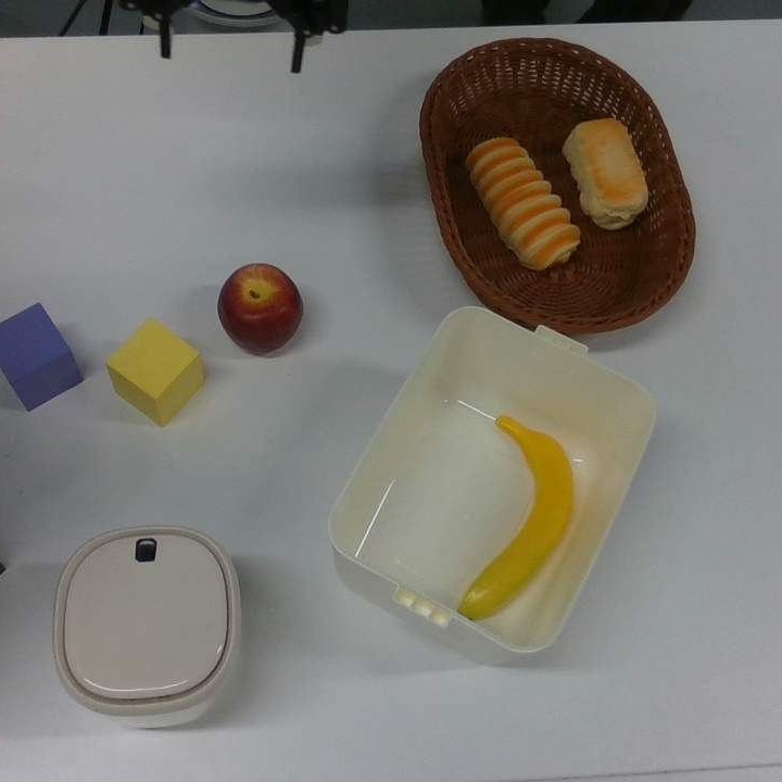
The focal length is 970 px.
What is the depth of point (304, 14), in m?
0.65
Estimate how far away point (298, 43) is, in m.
0.67
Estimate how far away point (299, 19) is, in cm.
64.2
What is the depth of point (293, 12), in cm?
63.2
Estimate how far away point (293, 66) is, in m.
0.69
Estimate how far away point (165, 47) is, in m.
0.67
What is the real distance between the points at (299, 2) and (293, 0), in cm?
2.1
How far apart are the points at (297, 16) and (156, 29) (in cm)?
9.9
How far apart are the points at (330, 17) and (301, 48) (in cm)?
4.0
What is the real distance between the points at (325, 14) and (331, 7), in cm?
0.8
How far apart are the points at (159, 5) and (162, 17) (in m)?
0.01
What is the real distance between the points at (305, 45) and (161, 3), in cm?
10.2
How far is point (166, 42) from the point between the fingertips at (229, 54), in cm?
4.7
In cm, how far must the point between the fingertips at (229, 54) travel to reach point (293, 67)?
4.8
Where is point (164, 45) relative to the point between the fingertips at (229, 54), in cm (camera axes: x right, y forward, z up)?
-4.3, -2.3, -0.1
